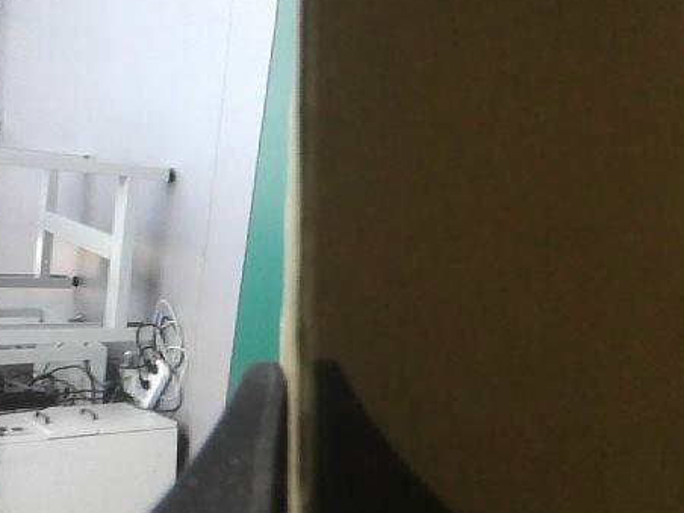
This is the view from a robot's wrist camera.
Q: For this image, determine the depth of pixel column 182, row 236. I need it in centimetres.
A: Around 236.3 cm
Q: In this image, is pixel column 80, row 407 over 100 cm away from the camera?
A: Yes
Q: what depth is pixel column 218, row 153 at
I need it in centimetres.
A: Around 215.9 cm
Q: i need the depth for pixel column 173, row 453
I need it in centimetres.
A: Around 249.0 cm
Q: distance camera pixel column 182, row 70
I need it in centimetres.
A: Around 234.3 cm
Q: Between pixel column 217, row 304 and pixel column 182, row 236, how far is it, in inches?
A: Around 12.3 in
